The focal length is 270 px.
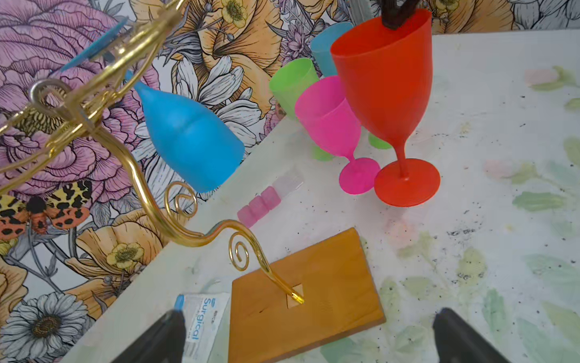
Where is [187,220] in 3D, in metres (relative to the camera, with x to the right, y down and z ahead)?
(-0.242, 0.085, 0.670)

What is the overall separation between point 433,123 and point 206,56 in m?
0.473

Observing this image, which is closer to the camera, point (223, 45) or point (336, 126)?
point (336, 126)

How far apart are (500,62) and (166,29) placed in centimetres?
57.1

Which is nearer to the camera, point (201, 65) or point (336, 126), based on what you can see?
point (336, 126)

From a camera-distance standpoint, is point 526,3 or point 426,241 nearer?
point 426,241

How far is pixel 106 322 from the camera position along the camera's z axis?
0.571 metres

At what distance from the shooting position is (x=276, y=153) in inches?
24.90

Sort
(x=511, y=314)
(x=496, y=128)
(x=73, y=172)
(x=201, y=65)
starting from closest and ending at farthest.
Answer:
(x=511, y=314) → (x=496, y=128) → (x=73, y=172) → (x=201, y=65)

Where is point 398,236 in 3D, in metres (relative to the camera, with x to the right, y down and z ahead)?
(0.152, 0.071, 0.366)

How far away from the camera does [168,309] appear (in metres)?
0.507

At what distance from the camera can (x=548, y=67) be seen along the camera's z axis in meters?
0.399

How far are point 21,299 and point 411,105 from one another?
709 millimetres

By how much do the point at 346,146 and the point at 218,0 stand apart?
0.424 meters

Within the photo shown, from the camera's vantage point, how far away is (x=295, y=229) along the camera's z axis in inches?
18.44

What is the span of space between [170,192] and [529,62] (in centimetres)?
73.4

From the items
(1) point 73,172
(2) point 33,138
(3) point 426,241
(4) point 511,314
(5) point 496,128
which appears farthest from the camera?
(1) point 73,172

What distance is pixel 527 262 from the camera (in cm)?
27.4

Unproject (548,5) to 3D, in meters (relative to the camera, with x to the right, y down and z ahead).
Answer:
(0.508, -0.322, 0.479)

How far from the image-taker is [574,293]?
0.242 metres

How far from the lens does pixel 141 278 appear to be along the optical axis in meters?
0.602

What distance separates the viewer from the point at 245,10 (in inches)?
23.66

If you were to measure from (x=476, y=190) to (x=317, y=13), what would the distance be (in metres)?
0.593
